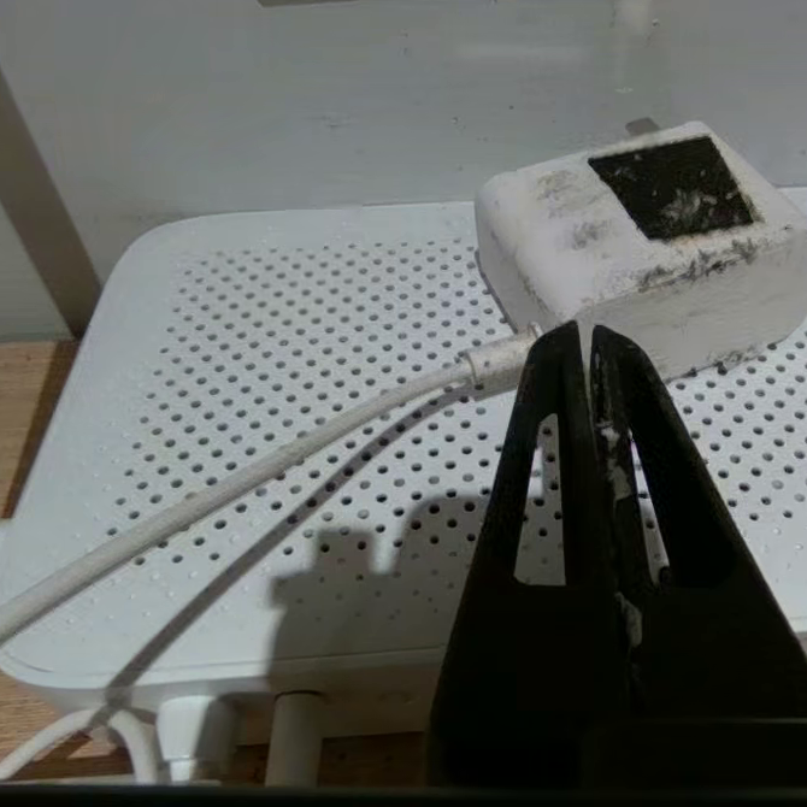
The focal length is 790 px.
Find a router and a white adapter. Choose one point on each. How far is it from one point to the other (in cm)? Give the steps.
Router: pixel (229, 420), depth ≈ 15.8 cm
White adapter: pixel (649, 240), depth ≈ 14.8 cm
Difference across the image ≈ 9.0 cm
Depth difference = 15.8 − 14.8 = 1.0 cm
Distance = √(difference across the image² + depth difference²) = √(9.0² + 1.0²) = 9.1 cm
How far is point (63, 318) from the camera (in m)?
0.226
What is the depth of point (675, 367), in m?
0.163
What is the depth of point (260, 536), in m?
0.141
